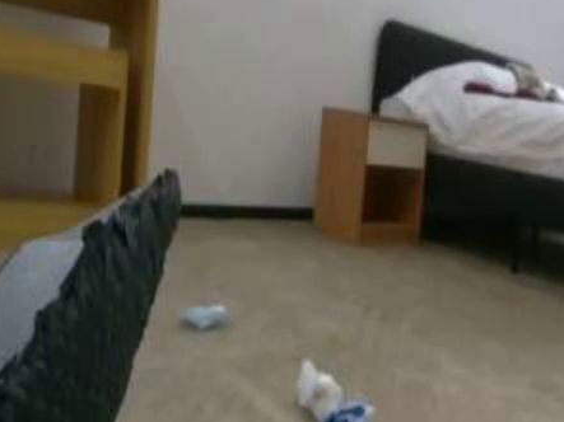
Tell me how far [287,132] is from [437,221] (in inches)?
34.42

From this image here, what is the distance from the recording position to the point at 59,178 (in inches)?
94.24

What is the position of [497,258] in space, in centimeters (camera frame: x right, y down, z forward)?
(96.7, 15.9, 266.2)

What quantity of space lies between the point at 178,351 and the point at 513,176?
164.3 cm

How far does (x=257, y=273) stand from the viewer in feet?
6.402

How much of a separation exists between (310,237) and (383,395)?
1.454 metres

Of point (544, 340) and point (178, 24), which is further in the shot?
point (178, 24)

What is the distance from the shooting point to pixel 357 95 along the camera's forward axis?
3097 mm

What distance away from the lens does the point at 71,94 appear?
2391 millimetres

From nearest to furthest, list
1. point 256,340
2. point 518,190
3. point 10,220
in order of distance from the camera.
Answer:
1. point 256,340
2. point 10,220
3. point 518,190

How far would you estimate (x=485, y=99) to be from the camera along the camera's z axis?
261.6 centimetres

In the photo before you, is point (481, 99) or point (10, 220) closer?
point (10, 220)

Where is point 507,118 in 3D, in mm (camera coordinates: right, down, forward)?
(949, -294, 2480)

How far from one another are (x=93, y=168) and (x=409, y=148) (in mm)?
1272

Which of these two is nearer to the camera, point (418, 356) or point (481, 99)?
point (418, 356)

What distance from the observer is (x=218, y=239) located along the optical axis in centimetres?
235.8

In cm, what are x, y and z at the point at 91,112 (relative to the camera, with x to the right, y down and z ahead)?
(-62.7, -25.3, 221.9)

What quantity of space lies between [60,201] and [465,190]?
1590 millimetres

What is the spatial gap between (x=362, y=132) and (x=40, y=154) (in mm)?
1192

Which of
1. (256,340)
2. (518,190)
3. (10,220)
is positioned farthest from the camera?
(518,190)

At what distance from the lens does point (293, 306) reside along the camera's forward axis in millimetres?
1676

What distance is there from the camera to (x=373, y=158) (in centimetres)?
254.5

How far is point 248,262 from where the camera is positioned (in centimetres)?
207.9
